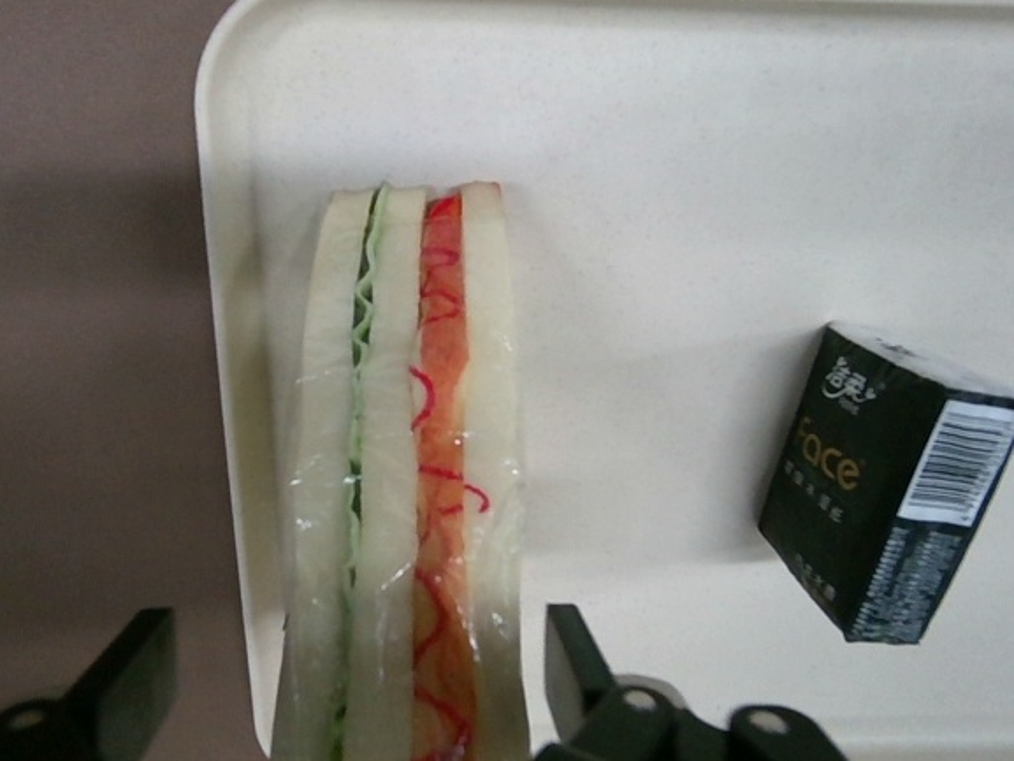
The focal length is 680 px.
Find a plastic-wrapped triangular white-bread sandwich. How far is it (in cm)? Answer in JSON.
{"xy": [403, 501], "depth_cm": 12.6}
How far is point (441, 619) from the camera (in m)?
0.119
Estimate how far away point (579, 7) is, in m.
0.177
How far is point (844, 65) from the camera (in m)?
0.184
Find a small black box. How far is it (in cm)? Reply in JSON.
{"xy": [895, 454], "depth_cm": 16.5}
